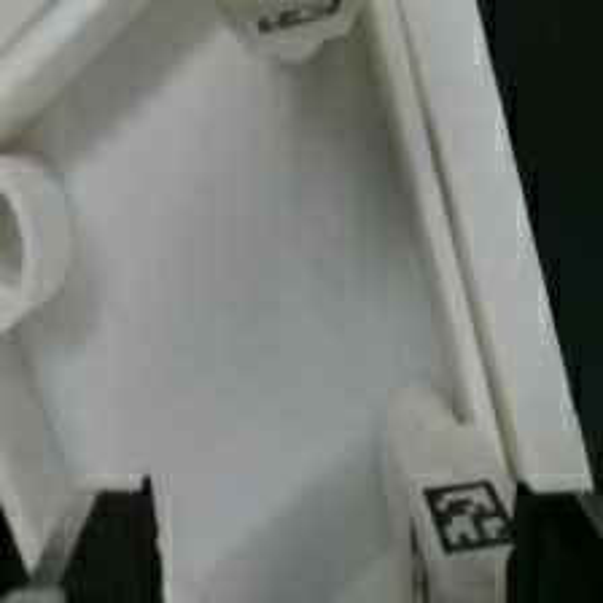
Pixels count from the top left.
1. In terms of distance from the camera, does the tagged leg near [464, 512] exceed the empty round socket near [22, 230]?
Nope
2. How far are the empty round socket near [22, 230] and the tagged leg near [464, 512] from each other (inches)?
~5.7 inches
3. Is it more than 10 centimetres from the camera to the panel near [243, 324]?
Yep
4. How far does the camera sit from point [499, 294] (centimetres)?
About 14.2 centimetres from the camera.
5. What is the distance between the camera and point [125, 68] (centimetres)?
Estimated at 15.8 centimetres.
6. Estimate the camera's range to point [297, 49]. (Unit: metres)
Roughly 0.140 metres from the viewpoint.
